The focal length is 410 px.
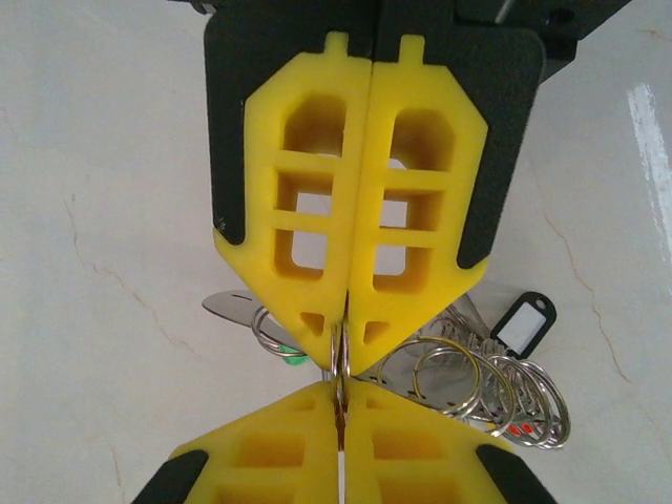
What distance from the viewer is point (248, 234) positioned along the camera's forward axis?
0.250 feet

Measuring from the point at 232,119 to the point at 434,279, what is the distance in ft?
0.150

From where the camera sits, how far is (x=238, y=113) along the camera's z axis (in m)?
0.068

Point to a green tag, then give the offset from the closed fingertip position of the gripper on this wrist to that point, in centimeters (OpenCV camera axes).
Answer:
(297, 360), offset (-2.7, 3.8, 18.0)

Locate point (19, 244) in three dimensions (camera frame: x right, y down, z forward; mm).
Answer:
(-316, -7, 407)

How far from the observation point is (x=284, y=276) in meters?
0.080

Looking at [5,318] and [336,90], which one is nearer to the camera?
[336,90]

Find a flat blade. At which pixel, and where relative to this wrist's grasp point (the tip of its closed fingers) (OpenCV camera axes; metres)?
(232, 308), offset (-0.078, 0.007, 0.210)

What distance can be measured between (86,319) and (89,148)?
161mm

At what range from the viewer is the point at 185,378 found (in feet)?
1.018

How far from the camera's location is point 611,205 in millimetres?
224

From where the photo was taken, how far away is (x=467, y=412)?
0.193 m

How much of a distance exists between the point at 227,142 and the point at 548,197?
21.8cm

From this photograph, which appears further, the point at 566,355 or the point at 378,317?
the point at 566,355

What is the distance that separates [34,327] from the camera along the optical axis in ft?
1.251

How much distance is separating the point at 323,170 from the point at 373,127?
1.1cm

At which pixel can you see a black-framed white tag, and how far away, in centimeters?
(522, 324), 23.0 centimeters

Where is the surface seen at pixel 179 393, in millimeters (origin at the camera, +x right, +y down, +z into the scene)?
(-119, 107, 310)

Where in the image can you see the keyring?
[340,361]

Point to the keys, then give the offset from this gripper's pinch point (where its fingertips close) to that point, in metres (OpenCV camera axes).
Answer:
[495,395], offset (0.075, 0.035, 0.105)

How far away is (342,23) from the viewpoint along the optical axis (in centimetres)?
6.3

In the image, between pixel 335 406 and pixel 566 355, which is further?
pixel 566 355
